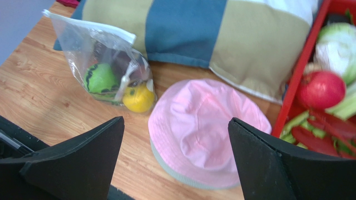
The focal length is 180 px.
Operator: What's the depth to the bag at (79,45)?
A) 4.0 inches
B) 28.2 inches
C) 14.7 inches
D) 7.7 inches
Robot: C)
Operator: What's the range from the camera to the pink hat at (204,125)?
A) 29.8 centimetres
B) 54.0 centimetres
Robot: A)
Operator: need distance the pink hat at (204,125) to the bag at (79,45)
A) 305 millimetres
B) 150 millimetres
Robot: A)
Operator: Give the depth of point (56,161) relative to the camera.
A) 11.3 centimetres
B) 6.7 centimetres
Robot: B)
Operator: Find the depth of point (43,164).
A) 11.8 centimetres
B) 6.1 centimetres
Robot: B)
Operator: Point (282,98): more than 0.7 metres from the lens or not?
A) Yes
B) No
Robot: B)
